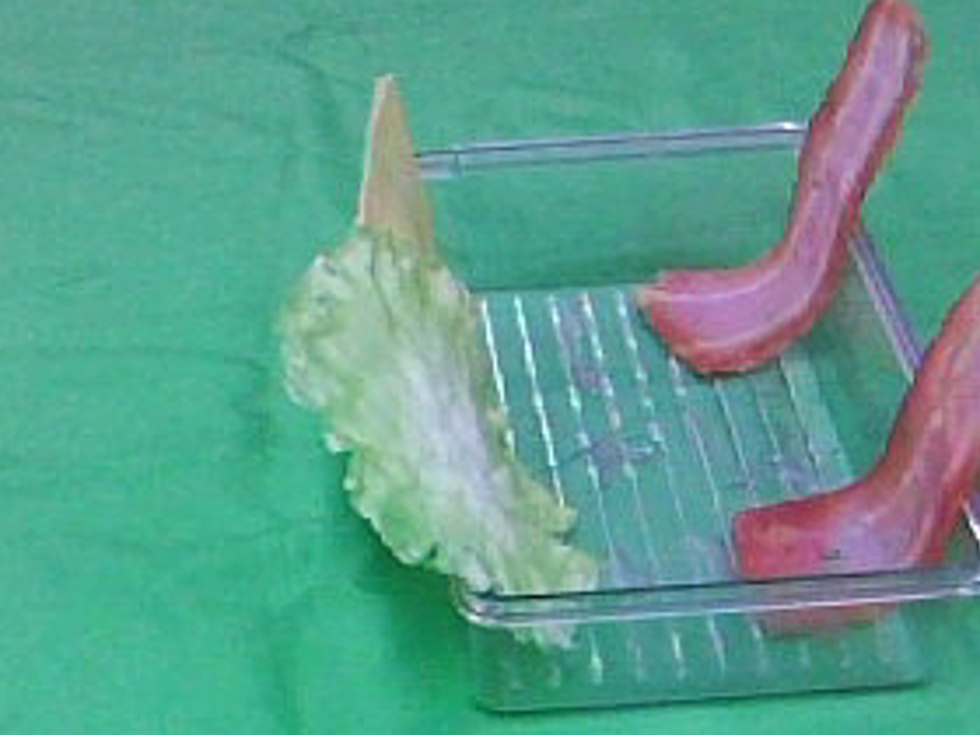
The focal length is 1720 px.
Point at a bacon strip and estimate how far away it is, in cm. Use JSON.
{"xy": [726, 320], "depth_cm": 53.8}
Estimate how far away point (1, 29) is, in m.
0.674
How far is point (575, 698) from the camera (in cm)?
45.0
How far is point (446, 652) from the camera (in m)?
0.463
